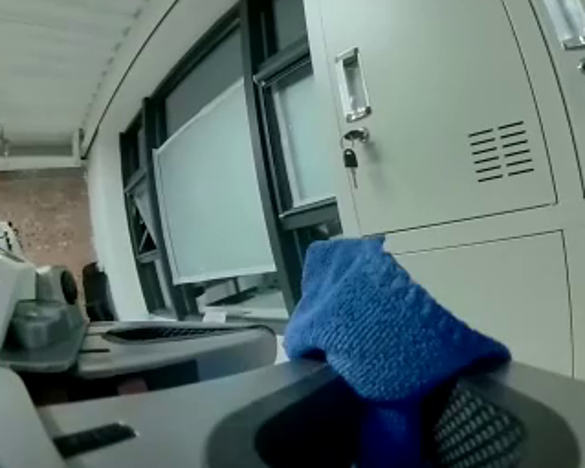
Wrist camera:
The distance between the lens and the spot at pixel <230, 279> is 2.4 m.
The segment joining the spot at pixel <230, 279> and the spot at pixel <272, 15> has a length of 2.0 m.
Between the spot at pixel <492, 390> and the spot at pixel <272, 15>, the one that comes first in depth is the spot at pixel <492, 390>.
Relative to the camera, the spot at pixel <453, 188> sits at a depth of 0.3 m.
Between the spot at pixel <525, 287> and the spot at pixel <217, 184>, the one lying at greater depth is the spot at pixel <217, 184>.
The spot at pixel <191, 300> has a depth from the camera of 2.9 m.
Between the spot at pixel <453, 188> and the spot at pixel <217, 184>, the distance is 2.0 m.
The spot at pixel <525, 287> and the spot at pixel <492, 390> are 0.3 m apart.
